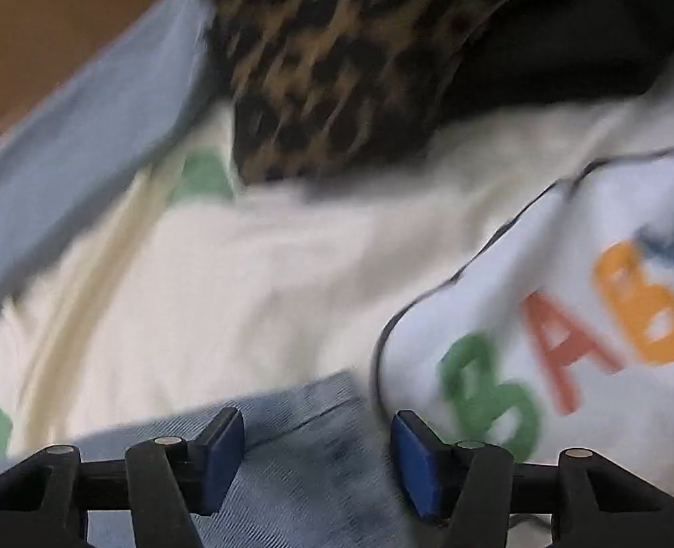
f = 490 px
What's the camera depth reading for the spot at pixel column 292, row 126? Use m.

Roughly 0.202 metres.

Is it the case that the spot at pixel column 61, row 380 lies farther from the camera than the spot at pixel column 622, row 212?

Yes.

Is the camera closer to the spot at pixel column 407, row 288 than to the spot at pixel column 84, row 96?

Yes.

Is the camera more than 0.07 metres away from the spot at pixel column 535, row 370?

Yes.

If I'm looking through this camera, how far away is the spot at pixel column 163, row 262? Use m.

Roughly 0.251 metres.

